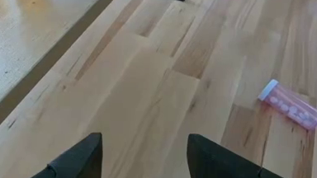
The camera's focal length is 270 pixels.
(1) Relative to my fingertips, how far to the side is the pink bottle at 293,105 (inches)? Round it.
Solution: Maybe 7 in to the right.
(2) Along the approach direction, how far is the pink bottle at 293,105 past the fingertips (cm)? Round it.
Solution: Around 17 cm forward.
